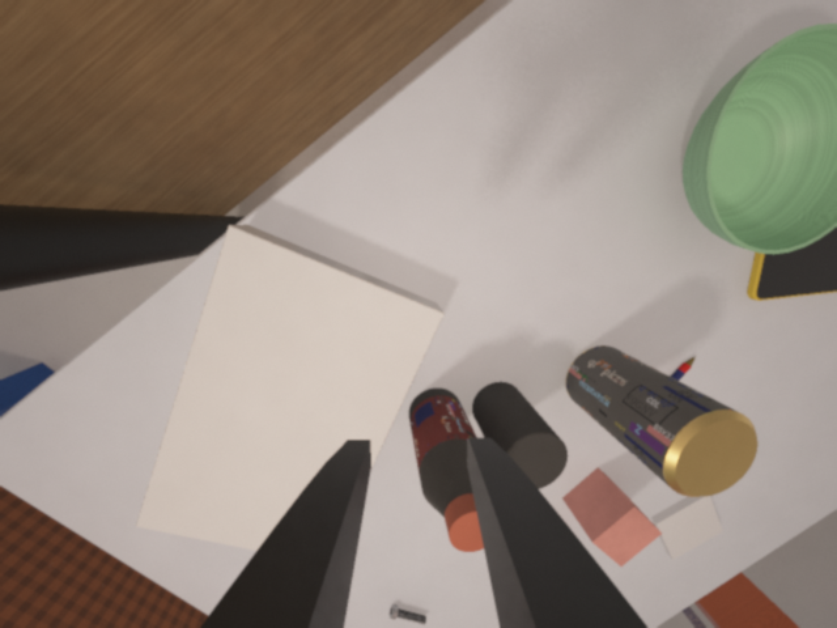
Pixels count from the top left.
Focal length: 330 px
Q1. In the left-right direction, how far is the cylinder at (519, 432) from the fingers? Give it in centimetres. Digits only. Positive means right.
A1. 7.5

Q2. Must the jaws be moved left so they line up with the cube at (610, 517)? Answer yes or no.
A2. no

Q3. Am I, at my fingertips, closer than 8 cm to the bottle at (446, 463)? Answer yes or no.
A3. no

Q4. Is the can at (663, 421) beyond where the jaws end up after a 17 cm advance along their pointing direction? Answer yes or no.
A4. no

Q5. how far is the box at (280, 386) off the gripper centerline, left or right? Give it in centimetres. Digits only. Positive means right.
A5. -10.5

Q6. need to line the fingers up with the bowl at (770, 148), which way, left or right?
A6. right

